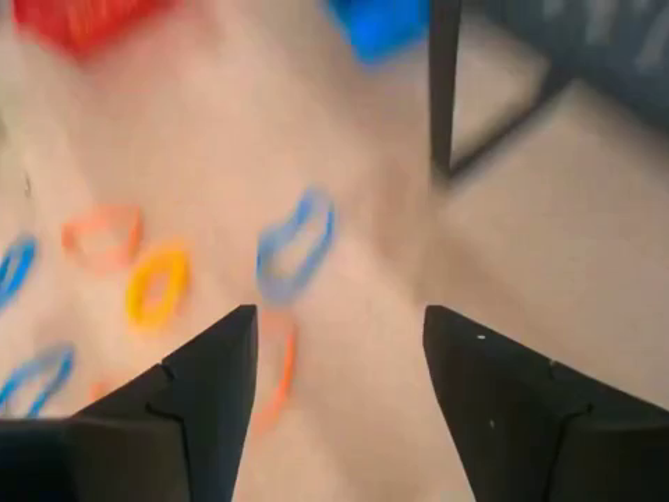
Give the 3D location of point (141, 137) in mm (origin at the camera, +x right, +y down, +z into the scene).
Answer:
(-161, -94, 364)

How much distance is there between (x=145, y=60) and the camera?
0.394 m

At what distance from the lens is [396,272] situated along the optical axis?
27.6 cm

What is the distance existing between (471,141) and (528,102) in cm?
4.3

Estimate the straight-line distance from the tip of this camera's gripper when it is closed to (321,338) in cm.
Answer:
16.7

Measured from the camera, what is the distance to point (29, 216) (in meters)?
0.364

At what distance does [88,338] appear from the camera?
31.0 centimetres

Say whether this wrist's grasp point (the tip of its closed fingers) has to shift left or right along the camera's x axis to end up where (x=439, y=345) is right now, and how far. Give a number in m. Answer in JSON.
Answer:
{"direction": "right", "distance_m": 0.019}

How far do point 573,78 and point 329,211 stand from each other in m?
0.187

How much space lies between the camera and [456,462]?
235 mm

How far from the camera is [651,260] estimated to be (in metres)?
0.247

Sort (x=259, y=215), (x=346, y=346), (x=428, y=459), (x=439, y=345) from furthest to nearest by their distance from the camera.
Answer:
1. (x=259, y=215)
2. (x=346, y=346)
3. (x=428, y=459)
4. (x=439, y=345)

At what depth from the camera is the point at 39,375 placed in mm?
309

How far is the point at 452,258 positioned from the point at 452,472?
11.5 cm

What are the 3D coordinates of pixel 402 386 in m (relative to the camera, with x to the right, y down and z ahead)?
(0.037, 0.075, 0.253)

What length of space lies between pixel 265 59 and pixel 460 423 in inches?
13.35

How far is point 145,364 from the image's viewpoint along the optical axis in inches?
11.55

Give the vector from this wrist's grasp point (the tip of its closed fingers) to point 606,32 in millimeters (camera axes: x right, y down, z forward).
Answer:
(71, -77, 17)

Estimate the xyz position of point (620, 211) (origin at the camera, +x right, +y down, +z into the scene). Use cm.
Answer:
(15.8, -2.2, 25.9)

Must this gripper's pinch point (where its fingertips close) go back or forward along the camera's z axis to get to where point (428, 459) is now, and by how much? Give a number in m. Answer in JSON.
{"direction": "forward", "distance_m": 0.129}

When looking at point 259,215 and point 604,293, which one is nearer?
point 604,293

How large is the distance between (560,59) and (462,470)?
195 millimetres

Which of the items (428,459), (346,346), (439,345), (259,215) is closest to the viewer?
(439,345)

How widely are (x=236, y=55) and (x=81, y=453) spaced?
1.263ft

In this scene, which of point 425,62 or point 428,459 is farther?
point 425,62

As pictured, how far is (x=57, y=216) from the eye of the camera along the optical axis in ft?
1.168
